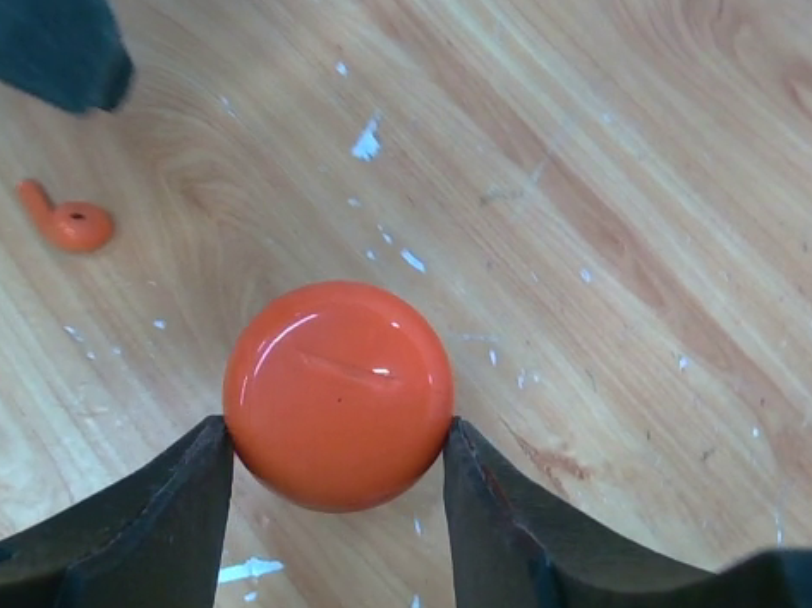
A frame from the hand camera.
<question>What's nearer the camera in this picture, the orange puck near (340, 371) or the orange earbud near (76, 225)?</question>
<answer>The orange puck.</answer>
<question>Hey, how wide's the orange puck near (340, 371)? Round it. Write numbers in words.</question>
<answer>Five centimetres.</answer>
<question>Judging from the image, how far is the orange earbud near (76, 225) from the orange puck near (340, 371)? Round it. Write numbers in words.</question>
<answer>Eleven centimetres.</answer>
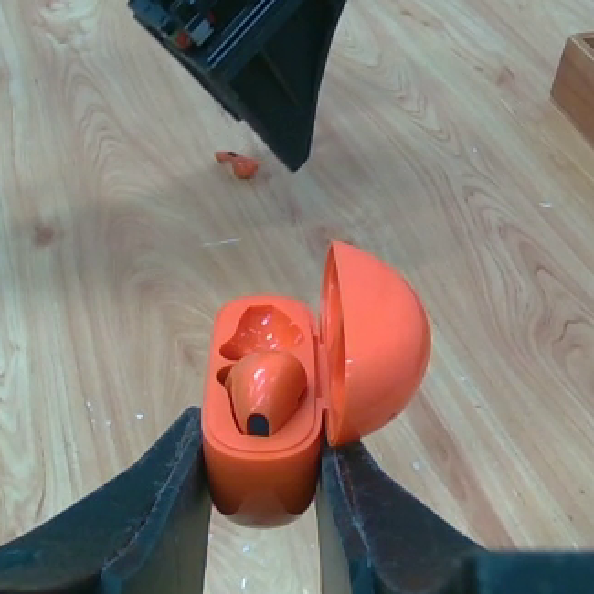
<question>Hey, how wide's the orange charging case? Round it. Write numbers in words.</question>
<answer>Five centimetres.</answer>
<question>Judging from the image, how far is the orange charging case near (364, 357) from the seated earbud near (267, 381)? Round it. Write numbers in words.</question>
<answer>Two centimetres.</answer>
